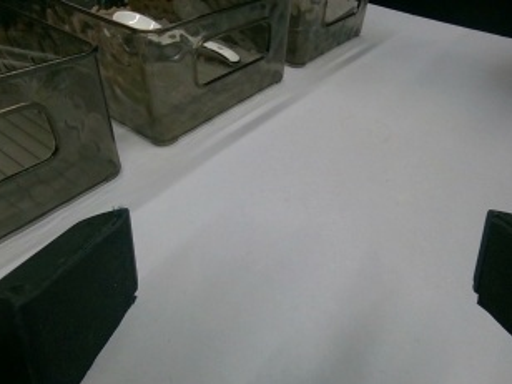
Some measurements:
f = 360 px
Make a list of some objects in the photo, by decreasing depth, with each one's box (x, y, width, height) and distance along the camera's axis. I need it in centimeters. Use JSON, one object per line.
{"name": "white plastic spoon", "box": [113, 10, 128, 53], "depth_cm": 36.0}
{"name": "transparent gray plastic bin", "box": [286, 0, 81, 66], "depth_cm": 34.9}
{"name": "transparent gray plastic bin", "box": [32, 0, 257, 145], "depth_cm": 34.7}

